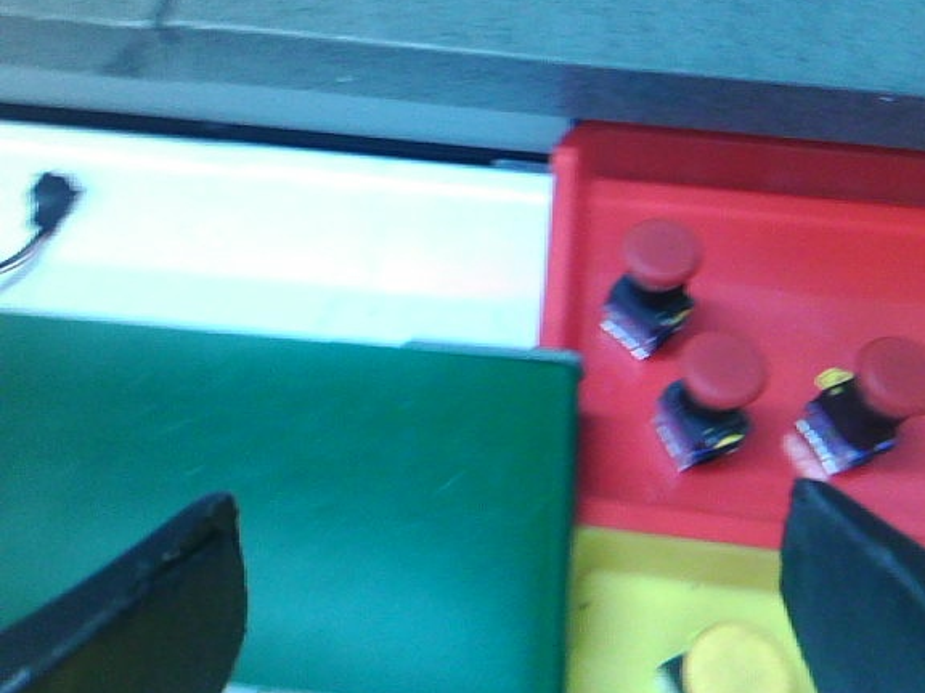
Shift needed to aim at the yellow tray seen at (647, 591), excluding any forward motion?
(1) right 0.060 m / down 0.171 m
(2) left 0.060 m / down 0.171 m
(3) left 0.060 m / up 0.171 m
(4) right 0.060 m / up 0.171 m
(1) right 0.060 m / down 0.171 m

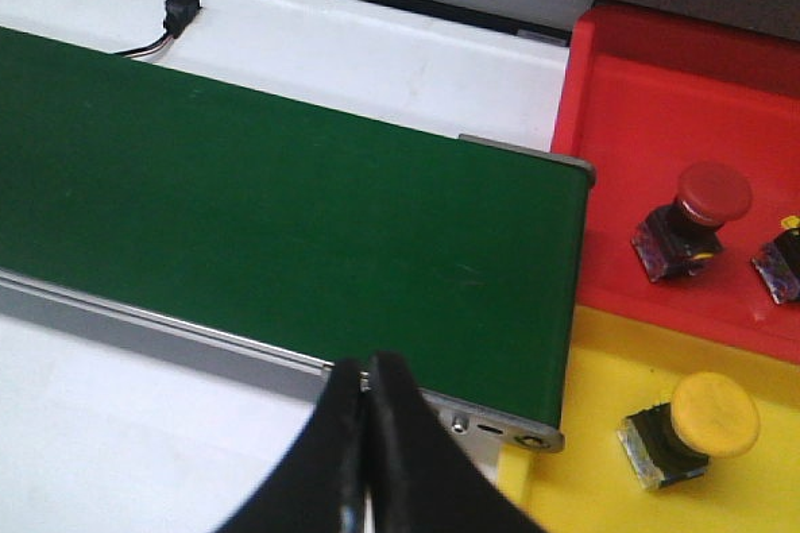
Shift needed to aim at the yellow-capped button seen at (714, 414), excluding any forward motion?
(1) right 0.148 m / up 0.107 m
(2) left 0.148 m / up 0.107 m
(3) left 0.148 m / down 0.107 m
(4) right 0.148 m / down 0.107 m
(4) right 0.148 m / down 0.107 m

